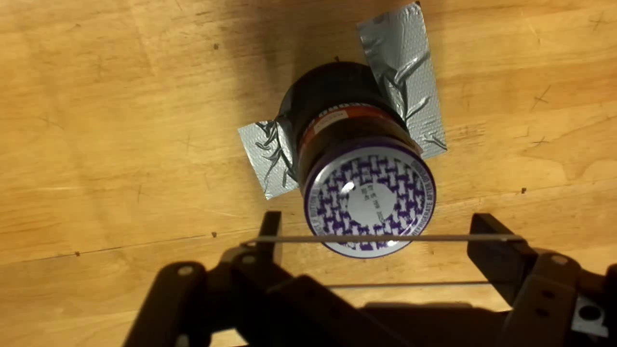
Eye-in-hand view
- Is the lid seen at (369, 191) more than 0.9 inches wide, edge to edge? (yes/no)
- yes
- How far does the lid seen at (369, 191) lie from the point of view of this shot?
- 16.0 centimetres
